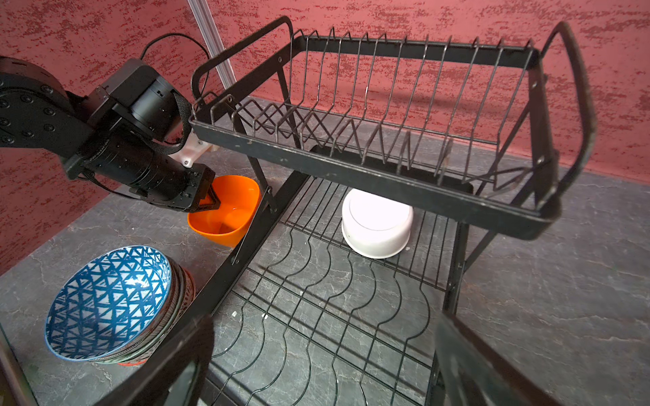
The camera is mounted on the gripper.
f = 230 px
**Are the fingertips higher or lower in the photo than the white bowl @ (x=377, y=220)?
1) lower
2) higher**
1

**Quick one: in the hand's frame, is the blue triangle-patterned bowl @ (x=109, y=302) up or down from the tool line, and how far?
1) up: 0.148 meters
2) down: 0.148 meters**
2

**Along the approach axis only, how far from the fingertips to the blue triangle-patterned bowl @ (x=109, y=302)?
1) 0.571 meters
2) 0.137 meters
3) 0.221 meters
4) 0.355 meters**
2

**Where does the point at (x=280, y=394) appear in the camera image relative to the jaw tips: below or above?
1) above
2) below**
2

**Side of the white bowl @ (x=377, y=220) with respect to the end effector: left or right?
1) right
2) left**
1

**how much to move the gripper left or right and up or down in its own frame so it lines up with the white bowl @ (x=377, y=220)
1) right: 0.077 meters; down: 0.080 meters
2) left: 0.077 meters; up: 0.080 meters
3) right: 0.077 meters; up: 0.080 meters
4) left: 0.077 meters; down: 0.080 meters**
1

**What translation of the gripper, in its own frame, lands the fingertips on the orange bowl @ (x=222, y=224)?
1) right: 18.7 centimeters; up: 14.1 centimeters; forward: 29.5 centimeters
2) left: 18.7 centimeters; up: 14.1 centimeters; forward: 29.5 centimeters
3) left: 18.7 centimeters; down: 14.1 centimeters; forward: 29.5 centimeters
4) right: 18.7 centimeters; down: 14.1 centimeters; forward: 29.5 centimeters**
3

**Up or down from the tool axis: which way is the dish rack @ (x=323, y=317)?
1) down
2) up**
1

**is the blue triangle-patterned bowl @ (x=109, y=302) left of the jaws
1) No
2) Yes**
2

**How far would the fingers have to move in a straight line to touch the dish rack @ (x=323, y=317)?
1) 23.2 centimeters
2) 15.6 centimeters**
1

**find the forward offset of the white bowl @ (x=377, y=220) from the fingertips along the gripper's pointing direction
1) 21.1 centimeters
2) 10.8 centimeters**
1

